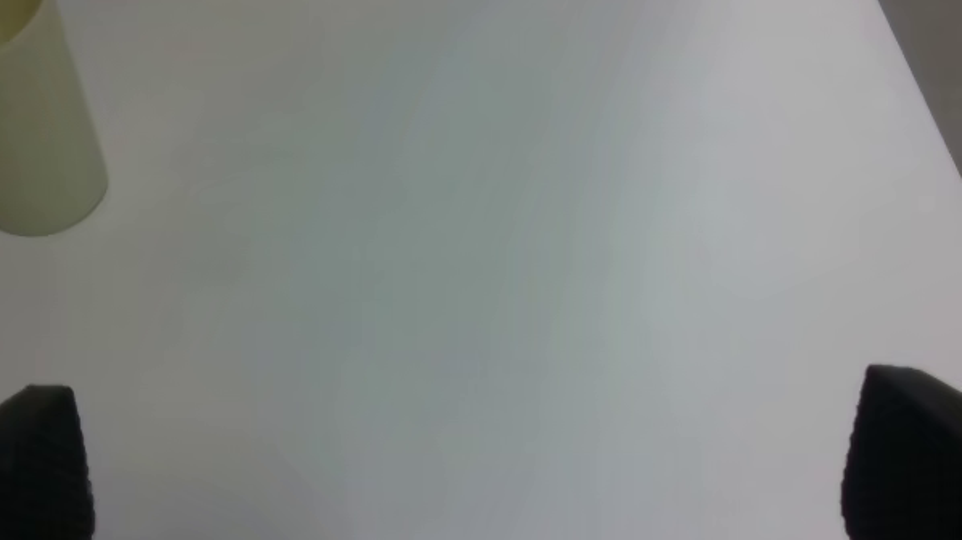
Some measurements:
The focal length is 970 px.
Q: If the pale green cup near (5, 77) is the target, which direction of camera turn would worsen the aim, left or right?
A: Right.
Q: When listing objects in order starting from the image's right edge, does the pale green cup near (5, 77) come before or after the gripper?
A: After.
